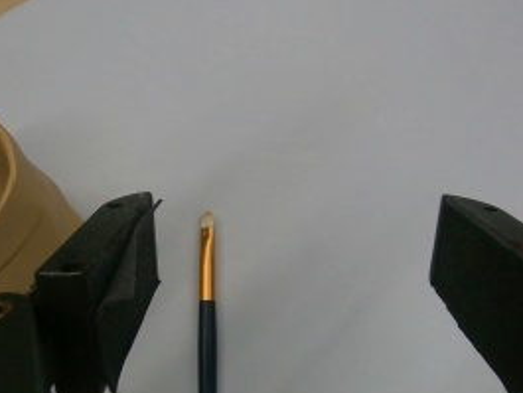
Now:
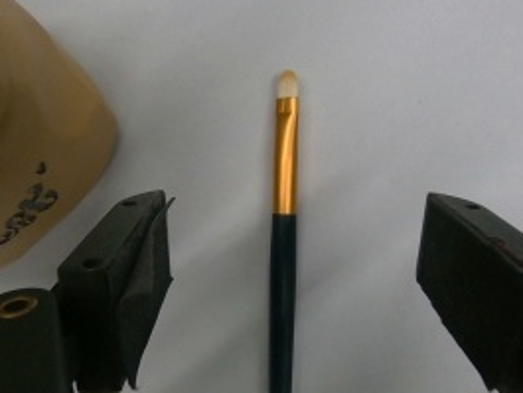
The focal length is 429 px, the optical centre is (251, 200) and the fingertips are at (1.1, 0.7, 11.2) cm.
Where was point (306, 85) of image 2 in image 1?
[219, 220]
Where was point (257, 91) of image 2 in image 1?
[188, 225]
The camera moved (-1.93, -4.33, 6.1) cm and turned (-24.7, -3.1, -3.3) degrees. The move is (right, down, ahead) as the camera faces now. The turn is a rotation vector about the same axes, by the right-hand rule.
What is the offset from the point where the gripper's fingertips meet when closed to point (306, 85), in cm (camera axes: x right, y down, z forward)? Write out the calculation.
Match in image 1: (219, 220)
Lens distortion: small
Corrected for the turn = (219, 220) rotated by (24.7, 3.1, 3.3) degrees = (246, 25)
Disparity in x = 246 - 306 = -60 px
Pixels from centre = 246 - 251 = -5 px
Depth = (focal length * move right - pixels from centre * move ahead) / disparity = (429 * (-1.93) - (-5) * 6.1) / (-60) = (-827.97 - (-30.5)) / (-60) = -797.47 / (-60) = 13.3 cm
Right of the camera = (x - centre x) * depth / focal length = (306 - 251) * 13.3 / 429 = 1.7 cm
Down from the camera = (y - centre y) * depth / focal length = (85 - 200) * 13.3 / 429 = -3.6 cm
From the fingertips = (right, down, depth) - fingertips = (1.7, -3.6, 13.3) - (1.1, 0.7, 11.2) = (0.6, -4.3, 2.1) cm
Is that point where the fingertips would close? no
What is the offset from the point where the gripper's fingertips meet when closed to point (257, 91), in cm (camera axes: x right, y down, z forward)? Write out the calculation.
Match in image 1: (188, 225)
Lens distortion: small
Corrected for the turn = (188, 225) rotated by (24.7, 3.1, 3.3) degrees = (212, 29)
Disparity in y = 29 - 91 = -62 px
Pixels from centre = 29 - 200 = -171 px
Depth = (focal length * move down - pixels from centre * move ahead) / disparity = (429 * (-4.33) - (-171) * 6.1) / (-62) = (-1857.57 - (-1043.1)) / (-62) = -814.47 / (-62) = 13.1 cm
Right of the camera = (x - centre x) * depth / focal length = (257 - 251) * 13.1 / 429 = 0.2 cm
Down from the camera = (y - centre y) * depth / focal length = (91 - 200) * 13.1 / 429 = -3.3 cm
From the fingertips = (right, down, depth) - fingertips = (0.2, -3.3, 13.1) - (1.1, 0.7, 11.2) = (-0.9, -4.0, 1.9) cm
Is that point where the fingertips would close? no
